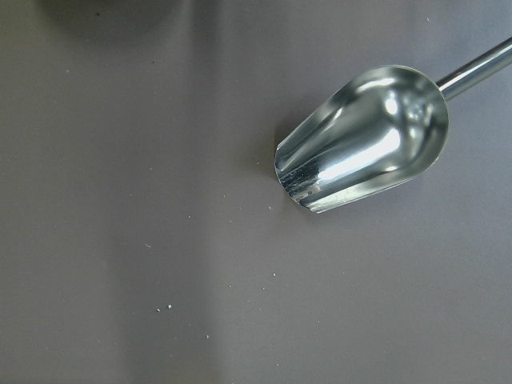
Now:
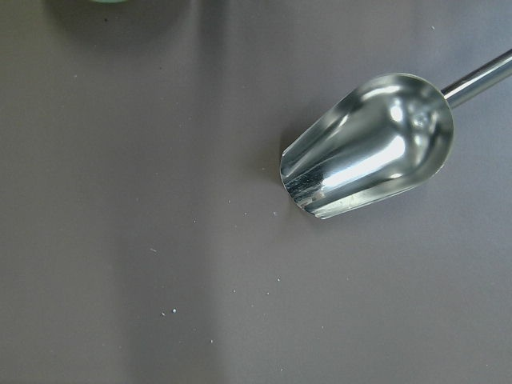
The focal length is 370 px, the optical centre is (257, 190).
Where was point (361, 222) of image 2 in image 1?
[356, 216]
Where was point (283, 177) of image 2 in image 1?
[278, 171]
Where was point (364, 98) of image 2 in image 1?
[358, 90]
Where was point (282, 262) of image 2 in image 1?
[277, 257]
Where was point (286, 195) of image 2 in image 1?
[281, 189]
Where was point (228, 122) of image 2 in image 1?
[222, 116]
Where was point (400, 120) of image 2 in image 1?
[395, 113]
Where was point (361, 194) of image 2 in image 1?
[356, 188]
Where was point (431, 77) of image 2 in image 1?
[426, 69]
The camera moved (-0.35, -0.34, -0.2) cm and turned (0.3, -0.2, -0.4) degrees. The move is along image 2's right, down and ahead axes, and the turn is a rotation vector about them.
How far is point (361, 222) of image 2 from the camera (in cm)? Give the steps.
Same point in image 1: (356, 216)
Lens distortion: small
Corrected for the turn = (356, 216) rotated by (-0.3, 0.2, 0.4) degrees = (357, 219)
Disparity in x = 357 - 361 = -4 px, too small to triangulate
Estimated depth ~ 34.7 cm
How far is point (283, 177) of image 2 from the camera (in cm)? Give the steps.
Same point in image 1: (278, 171)
Lens distortion: small
Corrected for the turn = (278, 171) rotated by (-0.3, 0.2, 0.4) degrees = (279, 173)
Disparity in x = 279 - 283 = -4 px, too small to triangulate
Estimated depth ~ 33.8 cm
